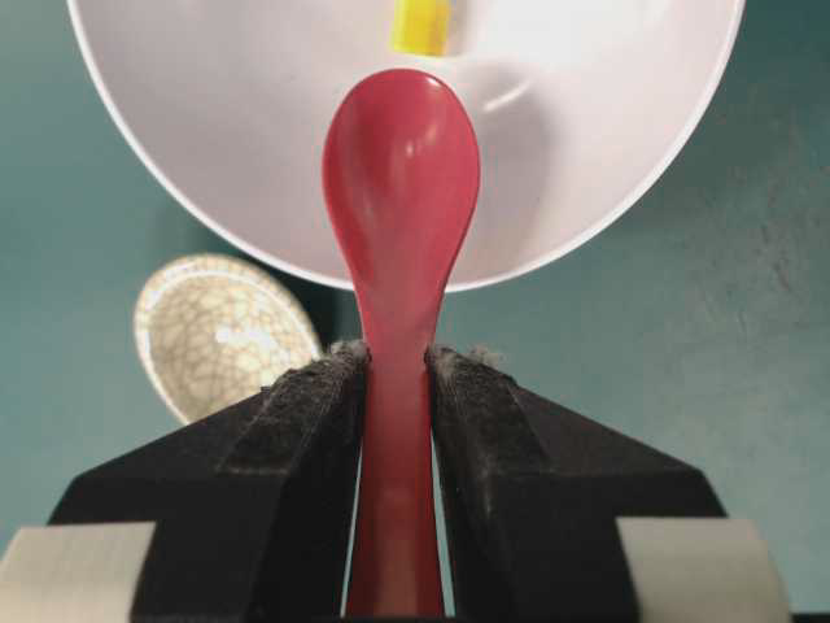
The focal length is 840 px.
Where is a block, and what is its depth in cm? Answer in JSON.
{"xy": [422, 24], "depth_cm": 22.6}
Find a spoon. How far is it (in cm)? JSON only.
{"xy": [402, 170], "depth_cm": 18.1}
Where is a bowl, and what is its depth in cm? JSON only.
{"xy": [234, 131], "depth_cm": 22.2}
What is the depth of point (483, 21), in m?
0.226
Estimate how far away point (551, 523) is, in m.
0.078
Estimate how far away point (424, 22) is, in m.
0.225
